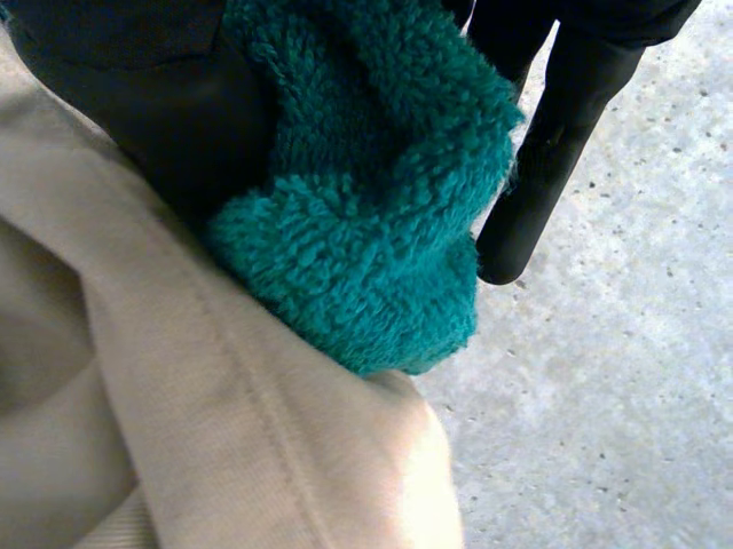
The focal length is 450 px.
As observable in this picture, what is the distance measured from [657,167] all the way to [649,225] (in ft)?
0.23

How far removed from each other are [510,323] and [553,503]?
0.723 ft

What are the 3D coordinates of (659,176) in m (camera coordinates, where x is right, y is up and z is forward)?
(0.345, 0.110, 0.521)

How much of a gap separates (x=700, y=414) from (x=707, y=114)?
0.35 m

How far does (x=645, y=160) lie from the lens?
1.710 feet

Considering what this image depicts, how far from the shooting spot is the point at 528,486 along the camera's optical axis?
0.53 metres

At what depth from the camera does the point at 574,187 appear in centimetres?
52.3

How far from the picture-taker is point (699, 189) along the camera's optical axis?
519 mm

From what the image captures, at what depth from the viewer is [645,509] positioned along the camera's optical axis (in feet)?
1.72

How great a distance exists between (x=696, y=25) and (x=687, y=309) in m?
0.33

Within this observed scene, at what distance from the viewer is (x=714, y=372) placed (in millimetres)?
520

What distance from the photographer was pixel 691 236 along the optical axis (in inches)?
20.47

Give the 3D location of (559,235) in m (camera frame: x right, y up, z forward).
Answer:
(0.230, 0.042, 0.525)

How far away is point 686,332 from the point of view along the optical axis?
521mm

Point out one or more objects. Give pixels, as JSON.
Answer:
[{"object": "beige twill garment", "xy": [171, 399]}]
